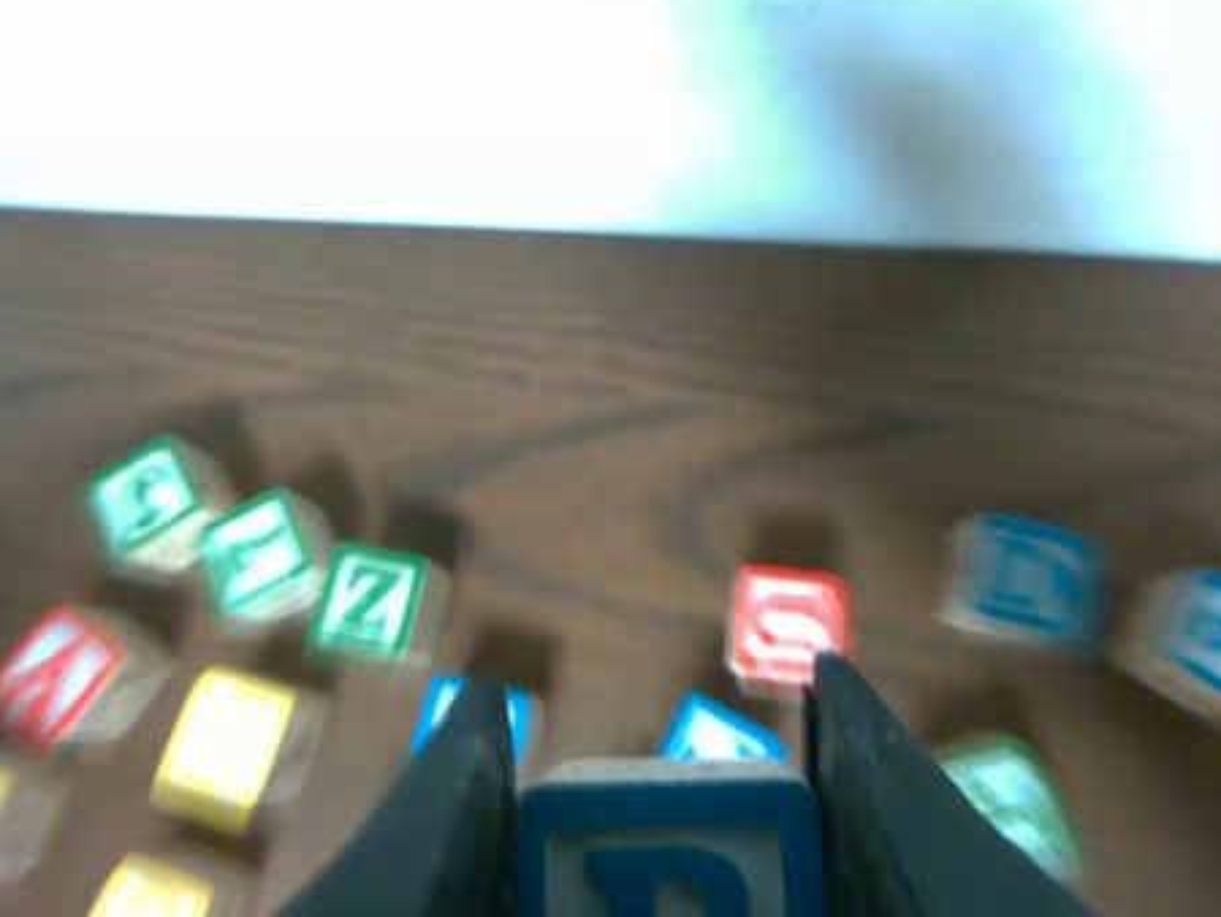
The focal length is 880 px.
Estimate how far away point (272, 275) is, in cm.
33.8
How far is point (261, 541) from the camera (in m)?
0.271
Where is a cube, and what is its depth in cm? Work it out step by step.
Pixel: (652, 836)
Edge pixels: (519, 838), (818, 838)
Span in the image = 818 − 519 = 299 px
Real span ≈ 2.6 cm
Distance from the camera = focal length × real span / span in the image = 880 × 2.6 / 299 = 7.7 cm
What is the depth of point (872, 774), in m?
0.070
